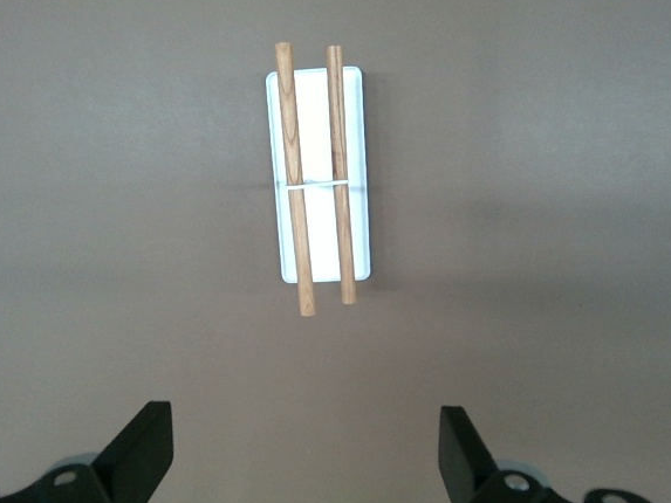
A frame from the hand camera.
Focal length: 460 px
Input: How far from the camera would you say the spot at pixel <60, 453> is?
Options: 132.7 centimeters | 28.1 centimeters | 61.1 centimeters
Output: 61.1 centimeters
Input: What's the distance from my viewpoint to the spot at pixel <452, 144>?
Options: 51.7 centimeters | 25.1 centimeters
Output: 51.7 centimeters
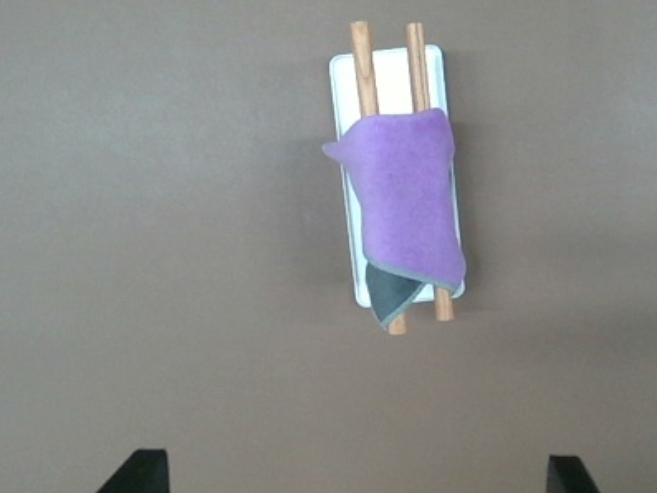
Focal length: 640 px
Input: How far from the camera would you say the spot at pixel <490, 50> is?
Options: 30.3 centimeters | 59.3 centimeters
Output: 59.3 centimeters
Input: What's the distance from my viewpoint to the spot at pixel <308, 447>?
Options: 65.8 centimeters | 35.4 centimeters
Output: 65.8 centimeters
